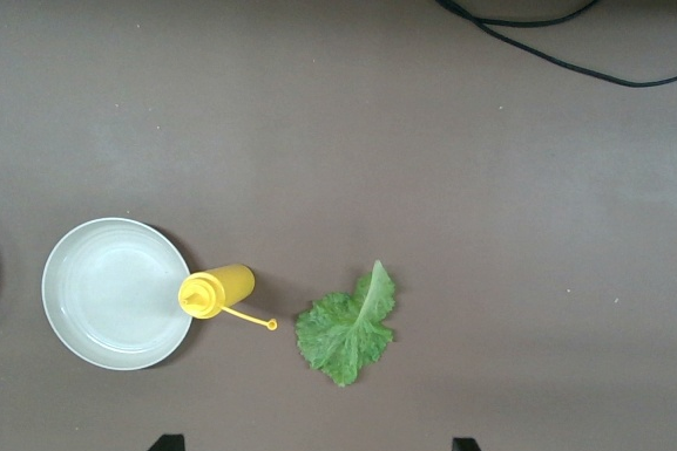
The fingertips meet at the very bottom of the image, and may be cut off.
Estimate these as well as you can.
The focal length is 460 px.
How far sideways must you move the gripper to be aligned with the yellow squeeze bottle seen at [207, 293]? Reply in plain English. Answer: Something like 12.9 centimetres to the left.
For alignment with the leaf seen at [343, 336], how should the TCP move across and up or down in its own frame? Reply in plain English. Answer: Move the gripper 0.3 centimetres to the right and 5.9 centimetres down.
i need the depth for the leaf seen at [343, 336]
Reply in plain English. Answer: Close to 58.9 centimetres.
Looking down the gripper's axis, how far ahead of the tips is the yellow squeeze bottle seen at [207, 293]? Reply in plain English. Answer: About 28.8 centimetres.
